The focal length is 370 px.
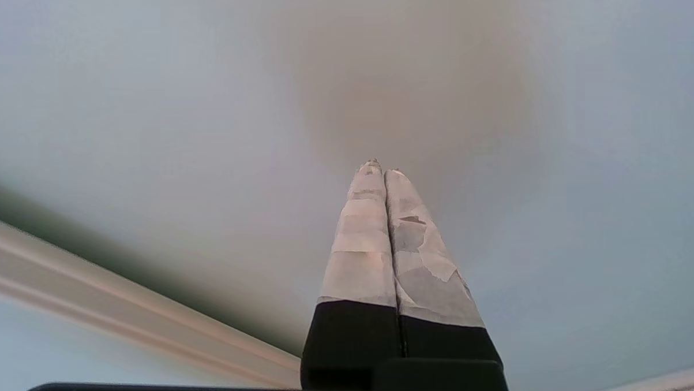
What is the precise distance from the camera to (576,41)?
21.4cm

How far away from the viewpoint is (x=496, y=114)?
9.25 inches

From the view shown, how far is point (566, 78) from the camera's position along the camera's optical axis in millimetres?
228

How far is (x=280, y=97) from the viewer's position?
22.4 centimetres

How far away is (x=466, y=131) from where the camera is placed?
0.770 feet

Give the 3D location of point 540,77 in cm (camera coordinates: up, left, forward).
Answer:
(7.3, -11.9, 22.9)

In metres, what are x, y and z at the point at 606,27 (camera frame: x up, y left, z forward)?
(0.095, -0.146, 0.209)

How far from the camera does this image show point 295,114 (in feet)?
0.76

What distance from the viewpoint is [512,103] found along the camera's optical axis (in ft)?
0.77

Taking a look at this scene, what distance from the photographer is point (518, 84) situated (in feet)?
0.75
